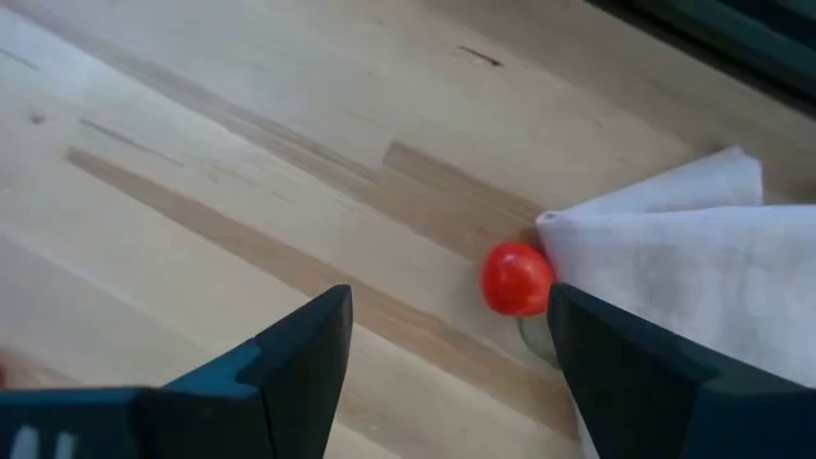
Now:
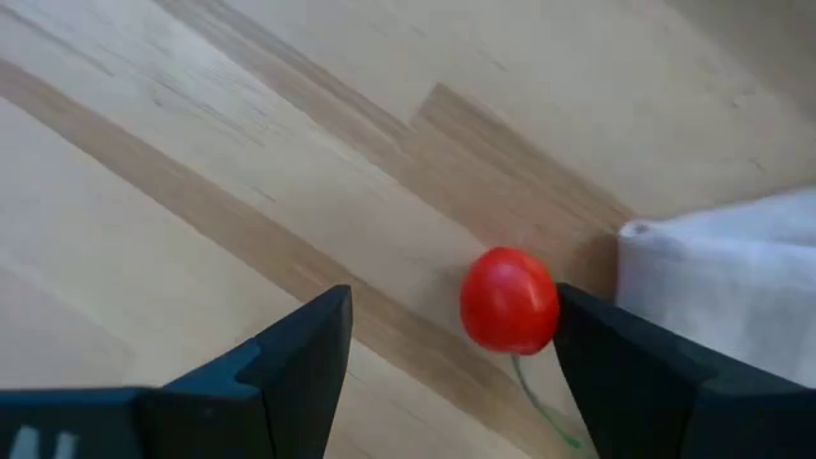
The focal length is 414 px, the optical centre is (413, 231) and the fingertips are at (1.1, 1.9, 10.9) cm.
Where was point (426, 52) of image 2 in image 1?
[382, 123]
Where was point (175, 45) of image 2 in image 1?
[221, 142]
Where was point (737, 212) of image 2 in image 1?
[616, 196]
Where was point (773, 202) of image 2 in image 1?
[640, 185]
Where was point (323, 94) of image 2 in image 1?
[320, 160]
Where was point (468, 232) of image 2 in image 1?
[435, 241]
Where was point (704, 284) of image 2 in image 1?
[599, 250]
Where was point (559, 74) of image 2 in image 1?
[475, 124]
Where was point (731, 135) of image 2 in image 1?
[603, 146]
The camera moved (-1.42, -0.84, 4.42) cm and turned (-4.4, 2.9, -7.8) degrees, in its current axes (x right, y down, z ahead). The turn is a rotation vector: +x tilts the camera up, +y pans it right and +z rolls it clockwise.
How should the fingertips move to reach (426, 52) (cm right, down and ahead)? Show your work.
Match in image 1: (382, 123)
Lens distortion: small
With the camera's turn undone = (382, 123) rotated by (4.4, -2.9, 7.8) degrees = (377, 83)
Parallax in x = 377 − 426 = -49 px
Pixels from centre = 377 − 413 = -36 px
Depth = (focal length × move right − pixels from centre × move ahead) / parallax = (414 × (-1.42) − (-36) × 4.42) / (-49) = (-587.88 − (-159.12)) / (-49) = -428.76 / (-49) = 8.8 cm
Right of the camera = (x − centre x) × depth / focal length = (426 − 413) × 8.8 / 414 = 0.3 cm
Down from the camera = (y − centre y) × depth / focal length = (52 − 231) × 8.8 / 414 = -3.8 cm
From the fingertips = (right, down, depth) − fingertips = (0.3, -3.8, 8.8) − (1.1, 1.9, 10.9) = (-0.8, -5.7, -2.1) cm
If I closed now, would that point be between the fingertips? no
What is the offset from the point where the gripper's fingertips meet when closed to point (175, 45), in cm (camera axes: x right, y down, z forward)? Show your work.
Match in image 1: (221, 142)
Lens distortion: small
With the camera's turn undone = (221, 142) rotated by (4.4, -2.9, 7.8) degrees = (207, 77)
Parallax in x = 207 − 175 = 32 px
Pixels from centre = 207 − 413 = -206 px
Depth = (focal length × move right − pixels from centre × move ahead) / parallax = (414 × (-1.42) − (-206) × 4.42) / 32 = (-587.88 − (-910.52)) / 32 = 322.64 / 32 = 10.1 cm
Right of the camera = (x − centre x) × depth / focal length = (175 − 413) × 10.1 / 414 = -5.8 cm
Down from the camera = (y − centre y) × depth / focal length = (45 − 231) × 10.1 / 414 = -4.5 cm
From the fingertips = (right, down, depth) − fingertips = (-5.8, -4.5, 10.1) − (1.1, 1.9, 10.9) = (-6.9, -6.4, -0.8) cm
If I closed now, would that point be between the fingertips? no
